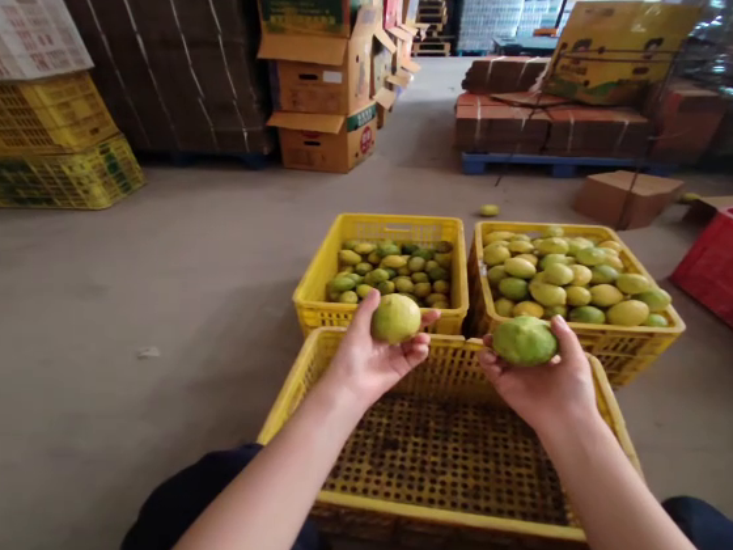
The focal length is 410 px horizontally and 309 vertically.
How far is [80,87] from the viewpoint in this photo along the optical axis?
1.625 m

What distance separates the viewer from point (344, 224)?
115.1 centimetres

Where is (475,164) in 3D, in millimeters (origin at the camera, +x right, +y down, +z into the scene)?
(507, -677, 1934)

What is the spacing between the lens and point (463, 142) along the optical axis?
6.330 ft

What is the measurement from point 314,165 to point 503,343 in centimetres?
203.7

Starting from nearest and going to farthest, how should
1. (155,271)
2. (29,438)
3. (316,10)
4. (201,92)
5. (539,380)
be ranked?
(539,380) → (29,438) → (155,271) → (316,10) → (201,92)

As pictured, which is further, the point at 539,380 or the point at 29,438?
the point at 29,438

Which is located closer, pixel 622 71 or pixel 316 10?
pixel 316 10

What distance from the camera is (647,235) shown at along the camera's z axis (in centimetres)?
159.5

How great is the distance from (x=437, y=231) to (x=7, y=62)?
4.993 feet

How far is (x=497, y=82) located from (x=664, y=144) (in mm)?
974

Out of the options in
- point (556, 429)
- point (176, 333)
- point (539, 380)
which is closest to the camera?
point (556, 429)

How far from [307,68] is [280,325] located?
1480 millimetres

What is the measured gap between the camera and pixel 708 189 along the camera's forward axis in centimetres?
202.9

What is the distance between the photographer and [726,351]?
3.535ft

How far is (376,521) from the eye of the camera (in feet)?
1.759

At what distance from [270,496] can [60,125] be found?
188.7 cm

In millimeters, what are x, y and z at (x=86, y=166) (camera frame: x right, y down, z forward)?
(-1121, -573, 1690)

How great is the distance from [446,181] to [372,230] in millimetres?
957

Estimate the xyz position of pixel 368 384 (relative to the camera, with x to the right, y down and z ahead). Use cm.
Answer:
(0.2, 12.4, 34.8)

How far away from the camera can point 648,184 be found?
155.5 centimetres

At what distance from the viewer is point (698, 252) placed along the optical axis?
48.37 inches
